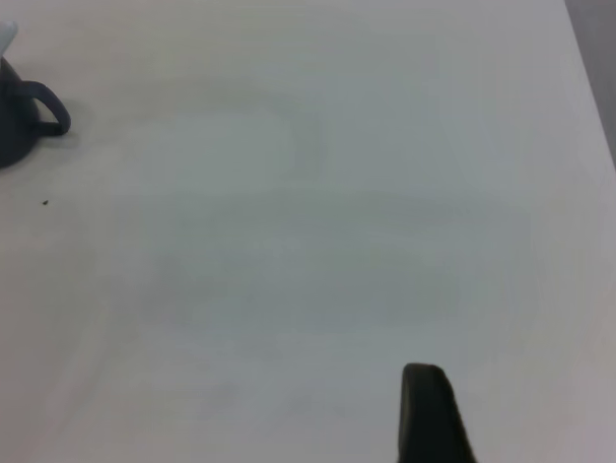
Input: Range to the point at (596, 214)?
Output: Depth: 55.2 centimetres.
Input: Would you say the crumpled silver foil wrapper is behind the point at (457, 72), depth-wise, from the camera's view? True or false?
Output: I can't answer that: there isn't a crumpled silver foil wrapper in the photo.
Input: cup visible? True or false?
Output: True.
